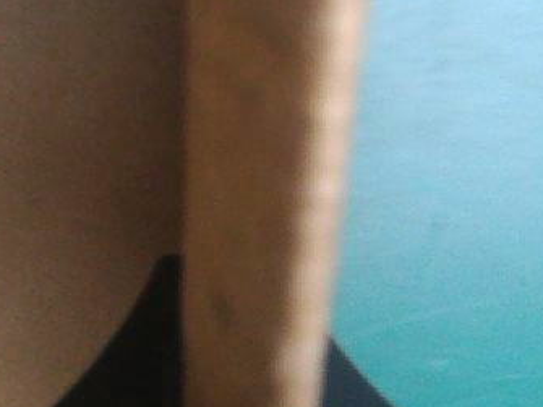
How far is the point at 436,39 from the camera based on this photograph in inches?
6.82

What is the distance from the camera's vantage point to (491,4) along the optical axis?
0.568ft

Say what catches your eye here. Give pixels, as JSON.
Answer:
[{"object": "wall", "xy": [265, 75]}]

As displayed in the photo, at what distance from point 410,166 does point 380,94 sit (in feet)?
0.06

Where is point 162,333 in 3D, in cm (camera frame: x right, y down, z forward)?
(-1.3, 1.5, 9.5)

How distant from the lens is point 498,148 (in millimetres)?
184

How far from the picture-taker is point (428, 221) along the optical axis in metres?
0.19

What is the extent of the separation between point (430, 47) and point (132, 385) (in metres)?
0.11

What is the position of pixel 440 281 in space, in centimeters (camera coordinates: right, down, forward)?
(3.9, 1.8, 19.4)

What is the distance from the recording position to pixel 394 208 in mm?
185

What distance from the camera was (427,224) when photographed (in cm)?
18.8

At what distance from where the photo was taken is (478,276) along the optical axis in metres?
0.20

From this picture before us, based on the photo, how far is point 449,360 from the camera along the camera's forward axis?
0.20 metres

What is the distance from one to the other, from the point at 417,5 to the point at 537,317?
0.268 feet

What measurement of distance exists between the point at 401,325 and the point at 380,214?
29 mm
